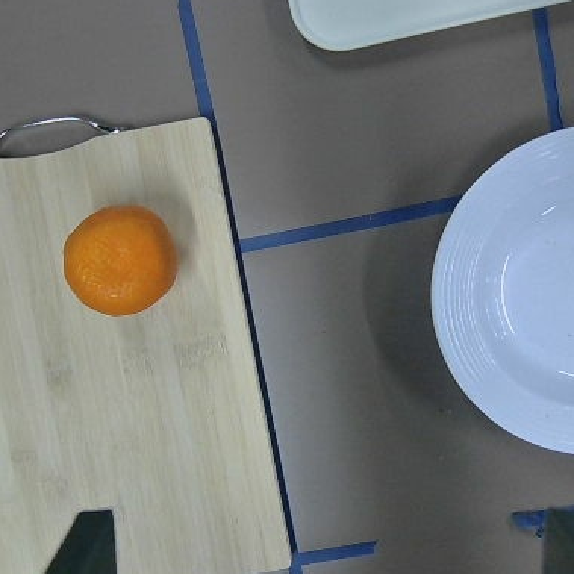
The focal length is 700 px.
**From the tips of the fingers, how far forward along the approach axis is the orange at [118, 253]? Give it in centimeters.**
27.5 cm

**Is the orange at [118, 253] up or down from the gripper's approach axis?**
up

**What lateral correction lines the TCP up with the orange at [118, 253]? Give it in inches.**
left by 4.2 in

